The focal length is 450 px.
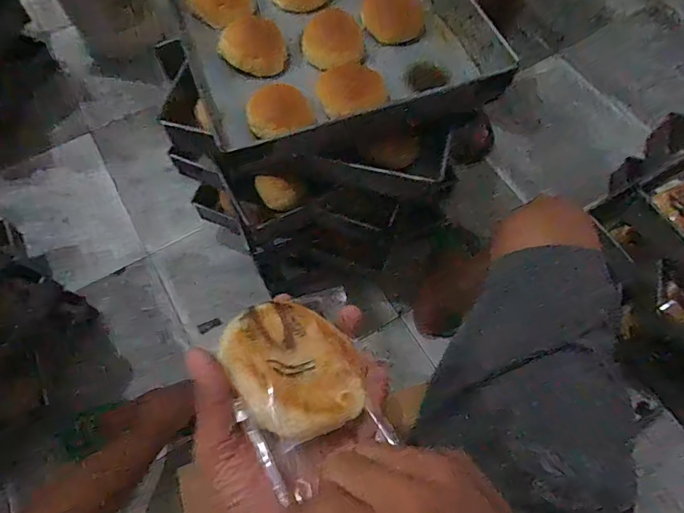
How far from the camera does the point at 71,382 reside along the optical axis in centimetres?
79.8

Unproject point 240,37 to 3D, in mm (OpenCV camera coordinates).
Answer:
(-145, -309, 634)

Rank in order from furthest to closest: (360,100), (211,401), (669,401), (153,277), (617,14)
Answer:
(153,277) > (360,100) > (617,14) > (669,401) > (211,401)

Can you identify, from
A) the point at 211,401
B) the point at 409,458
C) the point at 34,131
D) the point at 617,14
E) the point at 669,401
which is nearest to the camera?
the point at 409,458

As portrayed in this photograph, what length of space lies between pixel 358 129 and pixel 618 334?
16.96 inches

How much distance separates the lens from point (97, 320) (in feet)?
2.955

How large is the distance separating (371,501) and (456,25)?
28.16 inches

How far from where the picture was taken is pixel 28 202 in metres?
1.026

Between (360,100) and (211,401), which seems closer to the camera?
(211,401)

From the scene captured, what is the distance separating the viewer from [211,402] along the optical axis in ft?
0.874

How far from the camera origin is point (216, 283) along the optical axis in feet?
3.229

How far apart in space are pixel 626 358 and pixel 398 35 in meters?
0.538

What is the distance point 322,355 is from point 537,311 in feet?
1.095

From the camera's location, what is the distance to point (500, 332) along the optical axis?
0.580 meters

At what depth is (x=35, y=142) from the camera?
3.617 feet

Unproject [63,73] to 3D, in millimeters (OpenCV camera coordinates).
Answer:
(-726, -474, 1146)

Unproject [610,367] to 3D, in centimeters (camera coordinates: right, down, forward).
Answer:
(25.2, 10.5, 44.1)

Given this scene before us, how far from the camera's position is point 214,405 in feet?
0.874

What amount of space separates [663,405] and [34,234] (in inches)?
44.55

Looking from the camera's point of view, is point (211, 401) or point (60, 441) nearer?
point (211, 401)

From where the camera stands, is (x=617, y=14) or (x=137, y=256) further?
(x=137, y=256)

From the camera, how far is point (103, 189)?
3.573 ft

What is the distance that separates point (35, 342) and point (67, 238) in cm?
32.6
